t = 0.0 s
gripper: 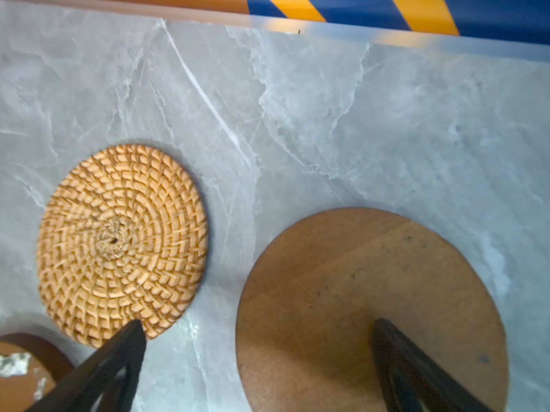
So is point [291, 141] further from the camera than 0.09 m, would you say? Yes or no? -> Yes
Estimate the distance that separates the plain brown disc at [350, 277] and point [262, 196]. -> Approx. 0.058 m
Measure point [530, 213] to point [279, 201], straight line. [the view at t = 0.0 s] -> Approx. 0.115 m
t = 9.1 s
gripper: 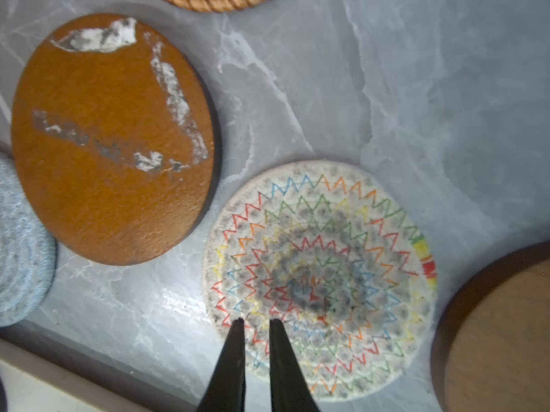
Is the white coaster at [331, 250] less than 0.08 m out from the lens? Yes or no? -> No
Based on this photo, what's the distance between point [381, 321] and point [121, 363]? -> Approx. 0.147 m
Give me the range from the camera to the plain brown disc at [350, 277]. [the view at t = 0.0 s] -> Approx. 0.108 m
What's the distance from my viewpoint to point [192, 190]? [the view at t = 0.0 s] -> Approx. 0.125 m
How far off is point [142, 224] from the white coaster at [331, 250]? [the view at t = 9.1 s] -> Approx. 0.089 m
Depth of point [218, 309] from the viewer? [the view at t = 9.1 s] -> Approx. 0.115 m
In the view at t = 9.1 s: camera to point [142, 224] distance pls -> Approx. 0.108 m
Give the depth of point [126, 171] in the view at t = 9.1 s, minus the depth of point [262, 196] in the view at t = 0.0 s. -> -0.022 m
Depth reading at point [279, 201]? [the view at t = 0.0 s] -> Approx. 0.126 m
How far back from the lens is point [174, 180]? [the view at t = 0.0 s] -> Approx. 0.127 m
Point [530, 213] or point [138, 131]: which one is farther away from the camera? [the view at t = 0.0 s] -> Point [138, 131]
